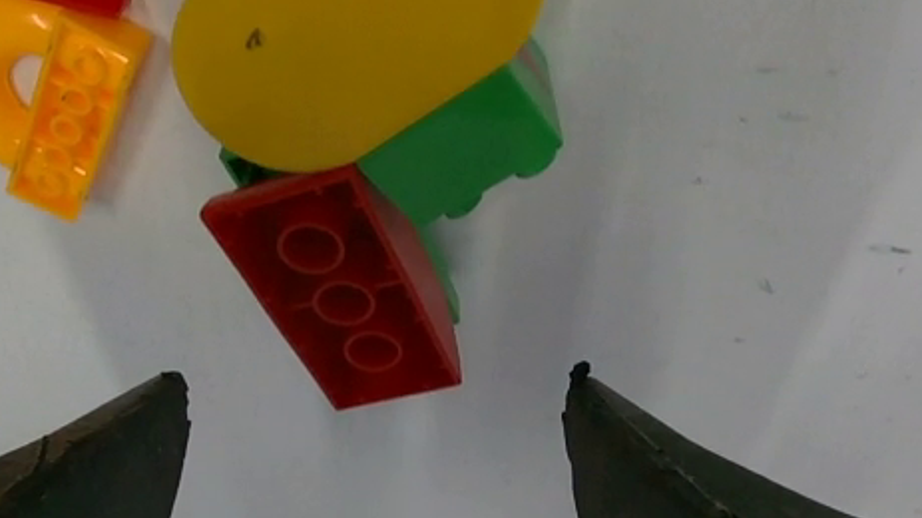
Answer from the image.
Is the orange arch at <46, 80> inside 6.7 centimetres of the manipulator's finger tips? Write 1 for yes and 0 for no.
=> 0
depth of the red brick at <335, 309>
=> 16.4 centimetres.
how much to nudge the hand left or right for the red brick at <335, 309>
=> 0.8 centimetres left.
